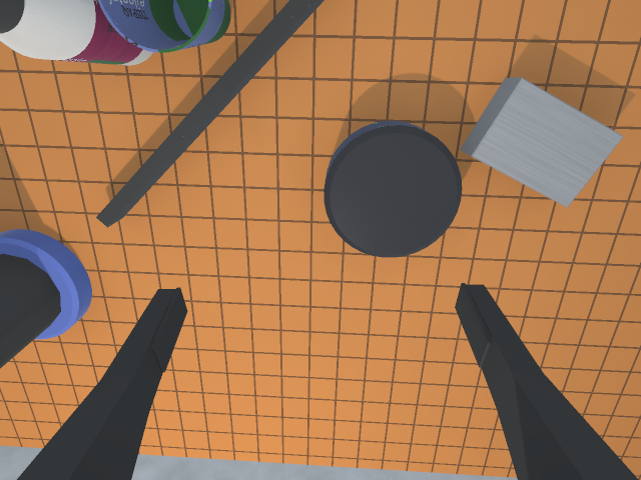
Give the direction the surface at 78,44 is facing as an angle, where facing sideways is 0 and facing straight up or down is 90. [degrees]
~0°

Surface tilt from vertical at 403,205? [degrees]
~90°

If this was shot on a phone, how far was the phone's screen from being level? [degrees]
~23°

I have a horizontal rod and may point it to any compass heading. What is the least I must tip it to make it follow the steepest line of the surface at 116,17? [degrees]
~81°

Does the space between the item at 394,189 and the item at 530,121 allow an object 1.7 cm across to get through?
nope

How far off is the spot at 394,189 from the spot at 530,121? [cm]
~8.7 cm

